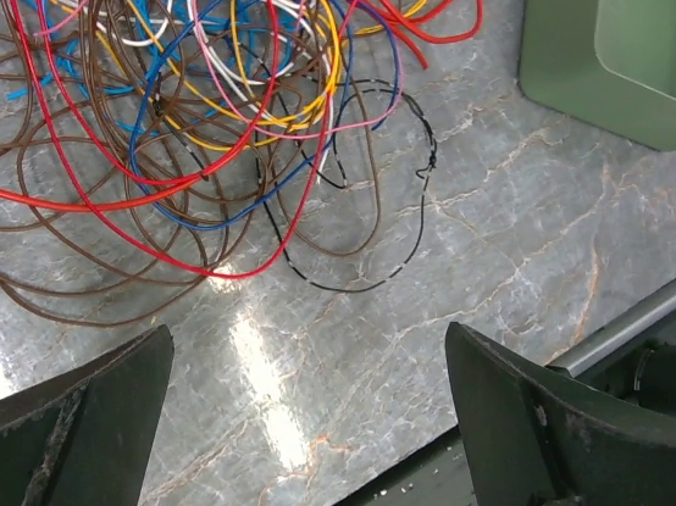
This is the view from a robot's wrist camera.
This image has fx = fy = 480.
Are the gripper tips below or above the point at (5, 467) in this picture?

above

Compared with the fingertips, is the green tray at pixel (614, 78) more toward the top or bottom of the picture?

top

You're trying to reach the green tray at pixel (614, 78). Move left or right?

right

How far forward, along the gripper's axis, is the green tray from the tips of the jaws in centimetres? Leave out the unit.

19.2

